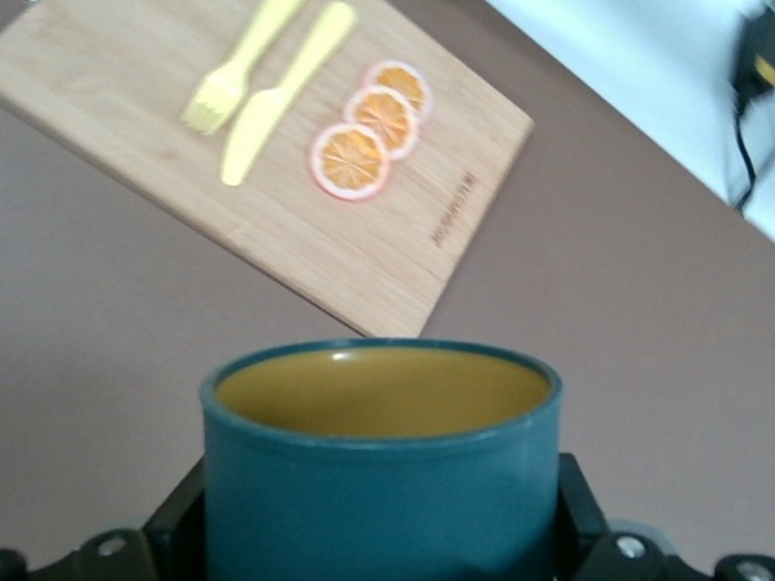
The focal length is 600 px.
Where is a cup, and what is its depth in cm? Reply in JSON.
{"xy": [382, 479], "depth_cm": 9.6}
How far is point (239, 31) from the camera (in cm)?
42.5
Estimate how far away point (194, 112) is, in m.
0.400
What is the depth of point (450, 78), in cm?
49.1
